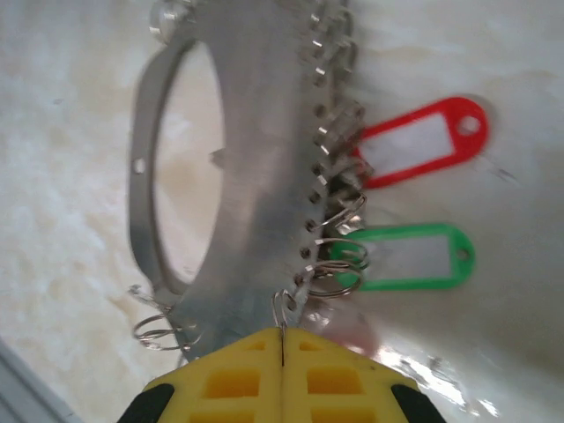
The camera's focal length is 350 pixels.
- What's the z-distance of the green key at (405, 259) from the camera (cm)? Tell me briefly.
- Approximately 12.4 cm.
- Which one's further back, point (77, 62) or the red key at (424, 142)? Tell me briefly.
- That's point (77, 62).
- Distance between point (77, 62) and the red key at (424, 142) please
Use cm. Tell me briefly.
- About 19.5 cm apart.
